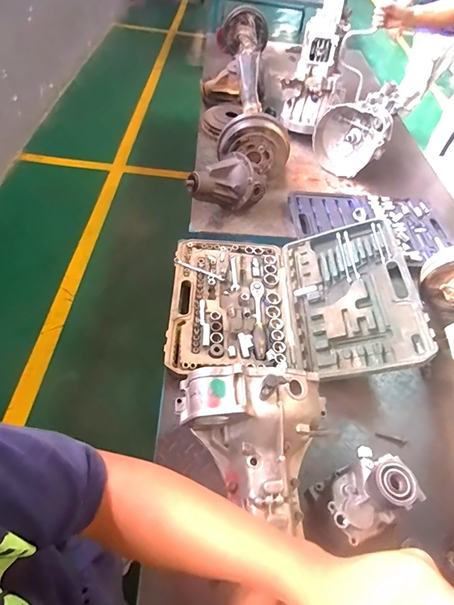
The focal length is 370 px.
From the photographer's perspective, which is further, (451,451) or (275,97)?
(275,97)

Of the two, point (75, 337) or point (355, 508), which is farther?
point (75, 337)

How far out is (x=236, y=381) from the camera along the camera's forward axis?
0.634 m

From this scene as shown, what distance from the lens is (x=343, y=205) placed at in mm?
1382

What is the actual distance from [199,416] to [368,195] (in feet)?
3.779

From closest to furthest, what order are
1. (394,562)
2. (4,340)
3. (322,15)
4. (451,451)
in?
(394,562), (451,451), (322,15), (4,340)

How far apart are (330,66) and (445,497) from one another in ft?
5.247

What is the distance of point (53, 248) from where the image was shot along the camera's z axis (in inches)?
82.67

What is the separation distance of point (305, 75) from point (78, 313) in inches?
63.71

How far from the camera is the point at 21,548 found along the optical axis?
26.6 cm

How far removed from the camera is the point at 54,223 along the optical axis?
2.182m

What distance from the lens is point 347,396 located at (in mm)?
947

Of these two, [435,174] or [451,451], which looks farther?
[435,174]

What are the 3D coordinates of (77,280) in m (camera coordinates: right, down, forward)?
(-0.773, -0.115, 1.906)

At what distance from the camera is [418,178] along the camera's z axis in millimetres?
1686

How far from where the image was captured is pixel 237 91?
5.693ft

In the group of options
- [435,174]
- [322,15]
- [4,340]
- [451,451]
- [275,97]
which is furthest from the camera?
[275,97]

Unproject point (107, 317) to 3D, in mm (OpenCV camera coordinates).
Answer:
(-650, 84, 2004)

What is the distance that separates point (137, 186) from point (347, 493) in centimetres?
217.5

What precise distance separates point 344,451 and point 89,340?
1.441 meters

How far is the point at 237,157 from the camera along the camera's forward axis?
48.65 inches

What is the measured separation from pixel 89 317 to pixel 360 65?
7.537ft

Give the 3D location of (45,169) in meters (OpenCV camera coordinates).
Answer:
(-1.174, -0.864, 2.390)
